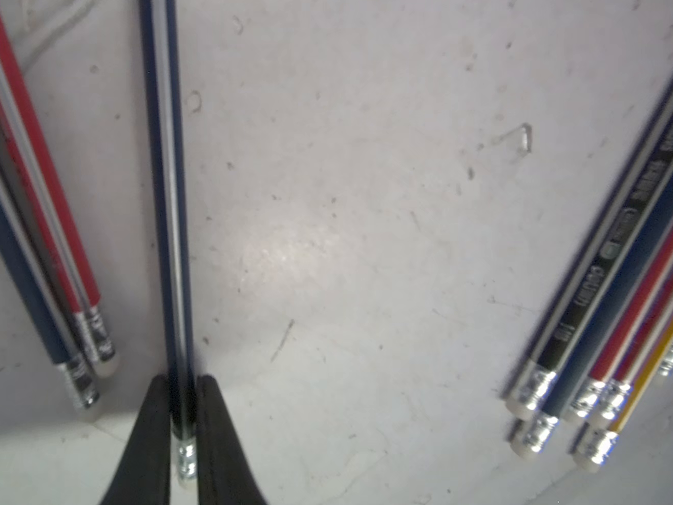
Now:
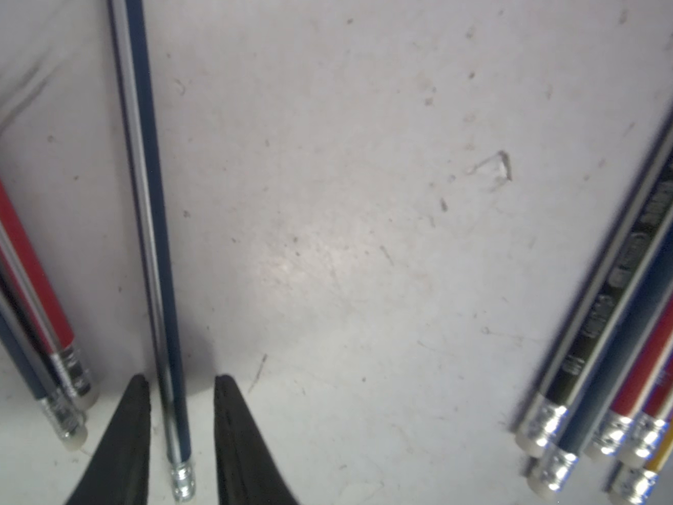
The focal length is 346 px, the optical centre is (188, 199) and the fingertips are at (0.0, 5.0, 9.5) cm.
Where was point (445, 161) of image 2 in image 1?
[477, 129]
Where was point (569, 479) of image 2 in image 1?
[549, 441]
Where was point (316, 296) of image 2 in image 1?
[347, 260]
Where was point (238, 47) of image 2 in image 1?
out of view
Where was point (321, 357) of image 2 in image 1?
[345, 323]
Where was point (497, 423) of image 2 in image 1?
[490, 390]
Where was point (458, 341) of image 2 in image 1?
[468, 310]
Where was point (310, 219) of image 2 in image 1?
[350, 179]
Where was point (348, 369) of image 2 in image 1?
[368, 336]
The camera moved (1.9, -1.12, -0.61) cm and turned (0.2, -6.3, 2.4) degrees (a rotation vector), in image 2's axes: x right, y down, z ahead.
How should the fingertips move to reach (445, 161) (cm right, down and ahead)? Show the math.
In image 1: (477, 129)
Lens distortion: small
With the camera's turn undone = (477, 129) rotated by (-0.2, 6.3, -2.4) degrees = (544, 109)
Disparity in x = 544 - 445 = 99 px
Pixels from centre = 544 - 188 = 356 px
Depth = (focal length · move right - pixels from centre · move ahead) / disparity = (346 · 1.9 - 356 · (-0.61)) / 99 = (657.4 - (-217.16)) / 99 = 874.56 / 99 = 8.8 cm
Right of the camera = (x - centre x) · depth / focal length = (445 - 188) · 8.8 / 346 = 6.5 cm
Down from the camera = (y - centre y) · depth / focal length = (161 - 199) · 8.8 / 346 = -1.0 cm
From the fingertips = (right, down, depth) - fingertips = (6.5, -1.0, 8.8) - (0.0, 5.0, 9.5) = (6.5, -6.0, -0.7) cm
If I closed now, would that point be between the fingertips? no
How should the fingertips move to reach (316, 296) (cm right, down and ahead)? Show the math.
In image 1: (347, 260)
Lens distortion: small
With the camera's turn undone = (347, 260) rotated by (-0.2, 6.3, -2.4) degrees = (399, 257)
Disparity in x = 399 - 316 = 83 px
Pixels from centre = 399 - 188 = 211 px
Depth = (focal length · move right - pixels from centre · move ahead) / disparity = (346 · 1.9 - 211 · (-0.61)) / 83 = (657.4 - (-128.71)) / 83 = 786.11 / 83 = 9.5 cm
Right of the camera ≈ 3.5 cm
Down from the camera ≈ 2.5 cm
From the fingertips = (right, down, depth) - fingertips = (3.5, 2.5, 9.5) - (0.0, 5.0, 9.5) = (3.5, -2.5, 0.0) cm
If I closed now, would that point be between the fingertips? no
